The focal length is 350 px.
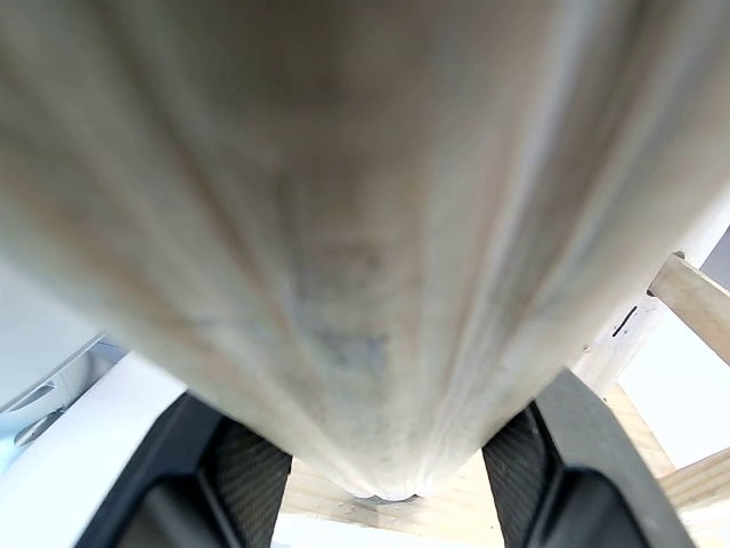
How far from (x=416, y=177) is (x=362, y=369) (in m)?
0.033

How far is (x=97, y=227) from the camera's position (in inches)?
2.41

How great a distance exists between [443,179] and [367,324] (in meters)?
0.026

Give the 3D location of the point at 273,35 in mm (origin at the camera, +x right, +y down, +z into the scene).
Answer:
(-15, -36, 49)

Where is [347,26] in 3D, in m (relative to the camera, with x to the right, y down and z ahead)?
(-0.005, -0.037, 0.049)

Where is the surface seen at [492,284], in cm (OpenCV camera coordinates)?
(1.8, -0.1, 5.5)

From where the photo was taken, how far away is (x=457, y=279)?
5.5 centimetres

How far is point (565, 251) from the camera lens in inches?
2.14

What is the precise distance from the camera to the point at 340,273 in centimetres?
5.5

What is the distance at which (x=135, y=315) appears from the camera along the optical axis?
6.6 centimetres

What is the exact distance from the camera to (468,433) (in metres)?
0.068

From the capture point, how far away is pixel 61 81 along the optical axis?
54 millimetres

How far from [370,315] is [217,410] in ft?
0.105

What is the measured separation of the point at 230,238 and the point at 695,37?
0.253 feet

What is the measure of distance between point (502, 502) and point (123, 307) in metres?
0.085

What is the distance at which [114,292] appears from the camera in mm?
66

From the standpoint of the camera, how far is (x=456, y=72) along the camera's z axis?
50mm

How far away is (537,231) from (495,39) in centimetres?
2.8
